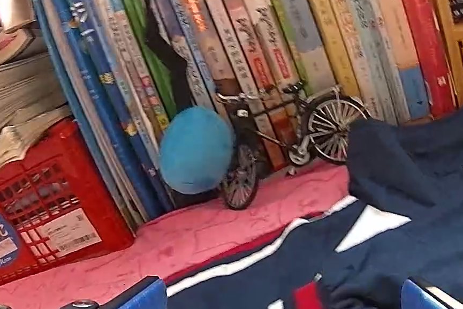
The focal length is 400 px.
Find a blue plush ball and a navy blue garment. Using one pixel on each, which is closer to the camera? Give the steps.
Blue plush ball: at (196, 145), depth ≈ 32.9 cm
Navy blue garment: at (410, 169), depth ≈ 25.0 cm
Compare the depths: 25.0 < 32.9
Closer to the camera: navy blue garment
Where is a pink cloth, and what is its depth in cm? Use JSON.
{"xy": [181, 239], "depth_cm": 34.3}
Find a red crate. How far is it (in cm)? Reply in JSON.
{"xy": [33, 217], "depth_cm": 35.7}
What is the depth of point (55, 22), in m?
0.293
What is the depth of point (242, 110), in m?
0.361
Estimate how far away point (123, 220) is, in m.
0.373
